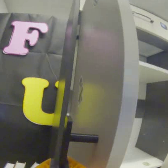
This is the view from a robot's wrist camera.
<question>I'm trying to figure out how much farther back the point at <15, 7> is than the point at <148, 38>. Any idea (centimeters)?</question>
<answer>Measured from the camera, the point at <15, 7> sits behind the point at <148, 38> by 107.9 centimeters.</answer>
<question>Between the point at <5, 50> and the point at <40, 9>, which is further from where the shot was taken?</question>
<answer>In this photo, of the point at <40, 9> and the point at <5, 50>, the more distant one is the point at <40, 9>.</answer>
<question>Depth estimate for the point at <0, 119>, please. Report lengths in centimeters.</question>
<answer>The point at <0, 119> sits 57.8 centimeters from the camera.</answer>
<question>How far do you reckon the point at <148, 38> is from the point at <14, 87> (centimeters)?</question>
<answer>The straight-line distance between the point at <148, 38> and the point at <14, 87> is 70.4 centimeters.</answer>
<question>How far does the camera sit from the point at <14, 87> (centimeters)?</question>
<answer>The z-distance from the camera to the point at <14, 87> is 63.7 centimeters.</answer>
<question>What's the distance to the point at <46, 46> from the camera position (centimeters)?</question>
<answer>Relative to the camera, the point at <46, 46> sits at a depth of 74.2 centimeters.</answer>
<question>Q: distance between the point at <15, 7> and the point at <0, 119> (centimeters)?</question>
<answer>Measured in 3D, the distance from the point at <15, 7> to the point at <0, 119> is 198.2 centimeters.</answer>
